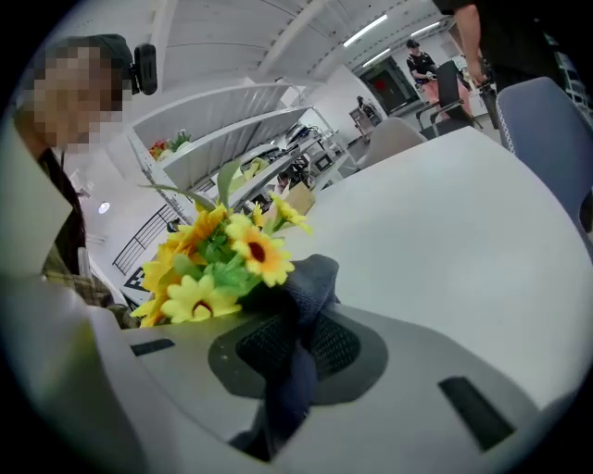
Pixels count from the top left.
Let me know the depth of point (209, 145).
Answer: approximately 792 mm
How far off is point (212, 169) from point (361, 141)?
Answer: approximately 5215 mm
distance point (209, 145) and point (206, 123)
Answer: approximately 603 mm
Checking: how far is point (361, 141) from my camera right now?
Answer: approximately 4386 mm
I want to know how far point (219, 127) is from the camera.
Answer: approximately 1247 mm
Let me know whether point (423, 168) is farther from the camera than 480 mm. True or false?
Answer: false
